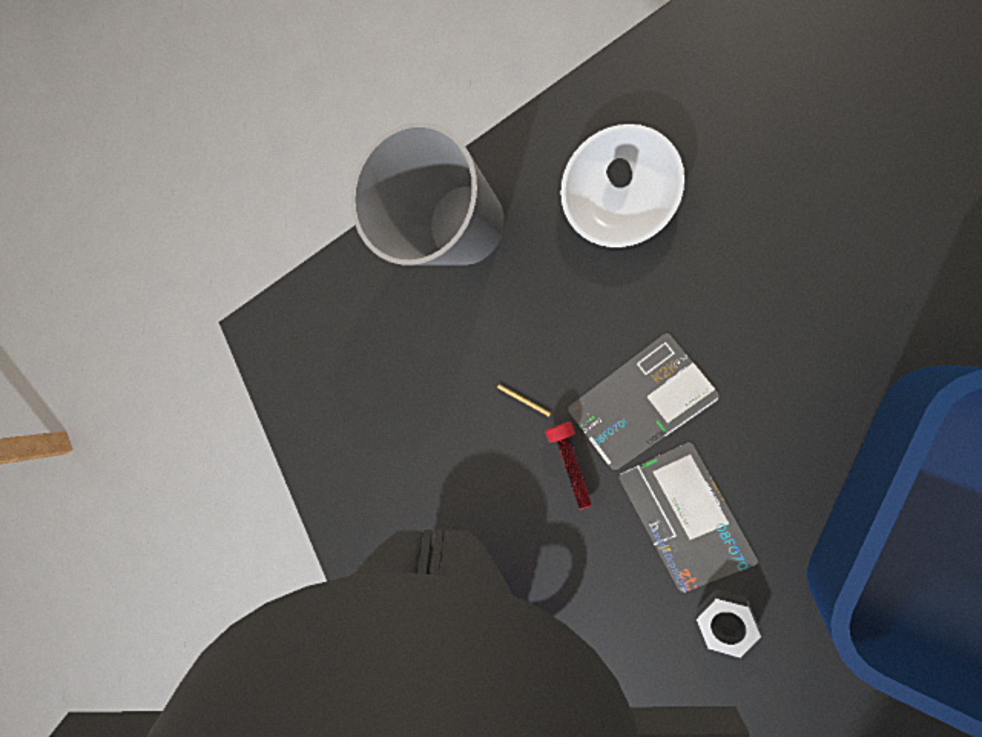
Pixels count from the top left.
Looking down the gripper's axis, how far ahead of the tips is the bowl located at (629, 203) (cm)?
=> 26.6 centimetres more.
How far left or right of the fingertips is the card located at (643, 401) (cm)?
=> That's 12.3 centimetres right.
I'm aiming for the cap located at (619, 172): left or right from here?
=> Easy: right.
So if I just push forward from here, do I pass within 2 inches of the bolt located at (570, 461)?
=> No
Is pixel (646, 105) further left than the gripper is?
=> No
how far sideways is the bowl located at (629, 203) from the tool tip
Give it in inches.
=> 4.5 inches right to line up with the bowl located at (629, 203).
